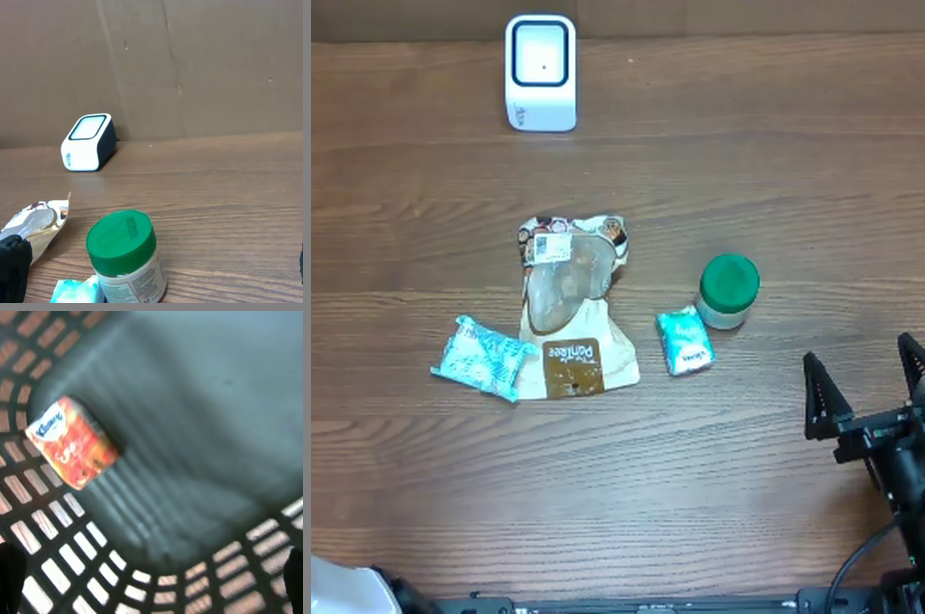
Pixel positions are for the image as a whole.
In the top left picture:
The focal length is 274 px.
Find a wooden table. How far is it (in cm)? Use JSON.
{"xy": [283, 194], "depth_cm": 40.5}
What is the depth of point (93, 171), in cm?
58.3
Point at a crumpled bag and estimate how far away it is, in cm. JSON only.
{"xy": [34, 226], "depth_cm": 35.3}
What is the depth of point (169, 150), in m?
0.614
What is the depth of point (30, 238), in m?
0.340
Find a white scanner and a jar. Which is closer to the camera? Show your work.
White scanner: at (87, 141), depth ≈ 57.1 cm
Jar: at (122, 252), depth ≈ 24.1 cm
Depths: 24.1 < 57.1
Closer to the camera: jar
